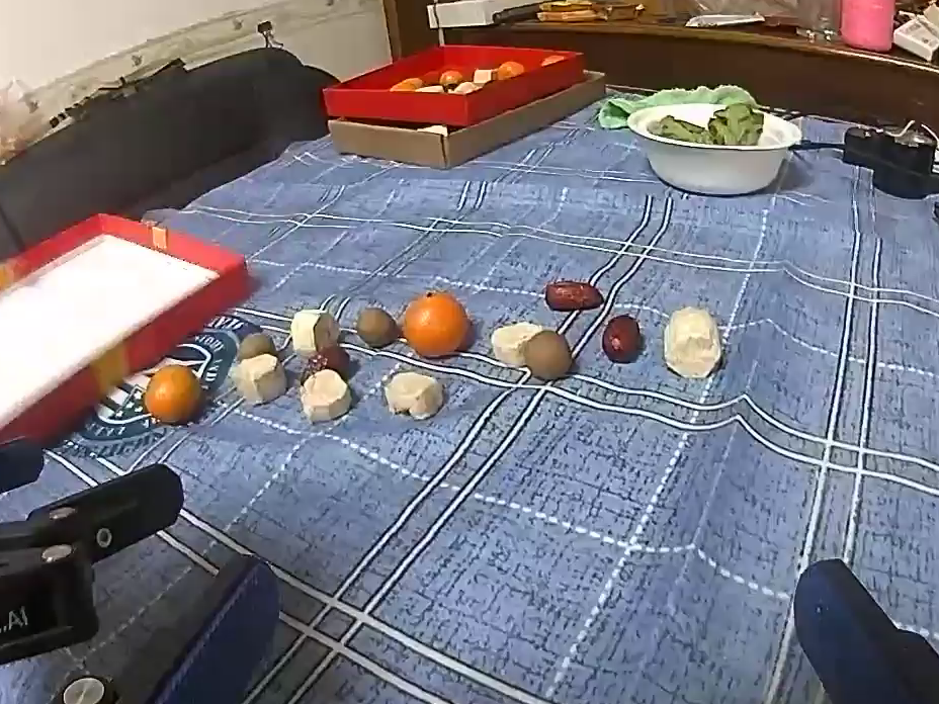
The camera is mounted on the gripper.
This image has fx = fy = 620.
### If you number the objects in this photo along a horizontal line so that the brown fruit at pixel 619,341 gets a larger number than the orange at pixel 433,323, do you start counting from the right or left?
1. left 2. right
1

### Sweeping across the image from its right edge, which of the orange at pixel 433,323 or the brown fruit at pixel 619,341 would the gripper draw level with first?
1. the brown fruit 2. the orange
1

